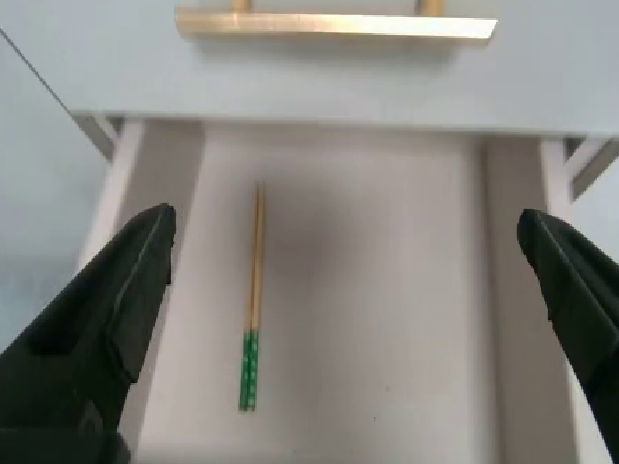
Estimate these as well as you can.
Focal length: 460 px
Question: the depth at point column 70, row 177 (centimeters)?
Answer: Roughly 38.9 centimeters.

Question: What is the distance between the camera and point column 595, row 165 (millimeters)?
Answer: 320 millimeters.

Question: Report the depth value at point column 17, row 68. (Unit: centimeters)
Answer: It's 27.7 centimeters away.

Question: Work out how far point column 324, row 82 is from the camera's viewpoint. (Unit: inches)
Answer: The depth is 10.2 inches.

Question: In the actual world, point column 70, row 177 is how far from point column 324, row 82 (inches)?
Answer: Close to 9.8 inches.

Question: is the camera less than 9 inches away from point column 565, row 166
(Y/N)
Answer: N

